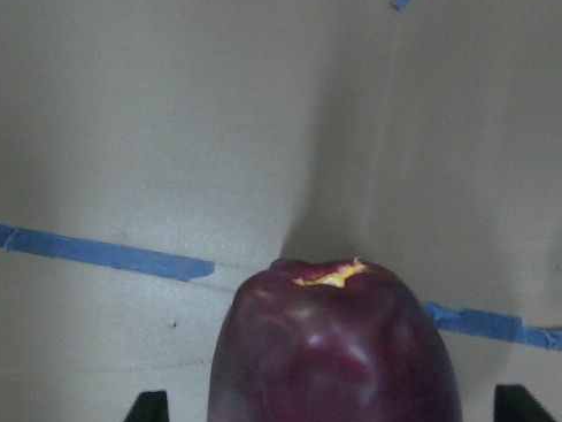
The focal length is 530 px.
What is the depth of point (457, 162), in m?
0.172
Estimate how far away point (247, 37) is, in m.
0.172
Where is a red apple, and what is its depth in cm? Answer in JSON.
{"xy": [333, 390], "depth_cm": 13.7}
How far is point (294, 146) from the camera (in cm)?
18.0
